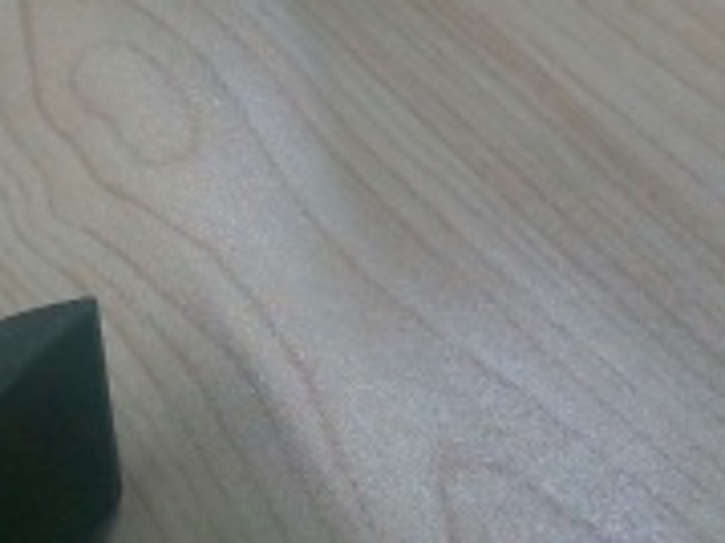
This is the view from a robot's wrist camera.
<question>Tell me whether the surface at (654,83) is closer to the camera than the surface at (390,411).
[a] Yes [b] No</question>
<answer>[b] No</answer>
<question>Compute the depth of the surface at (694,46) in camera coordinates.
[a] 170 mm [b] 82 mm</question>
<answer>[a] 170 mm</answer>
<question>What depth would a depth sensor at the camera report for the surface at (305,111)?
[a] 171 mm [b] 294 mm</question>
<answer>[a] 171 mm</answer>
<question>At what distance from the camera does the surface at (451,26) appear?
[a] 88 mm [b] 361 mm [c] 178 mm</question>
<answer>[c] 178 mm</answer>
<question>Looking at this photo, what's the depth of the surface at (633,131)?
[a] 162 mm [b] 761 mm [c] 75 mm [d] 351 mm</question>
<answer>[a] 162 mm</answer>
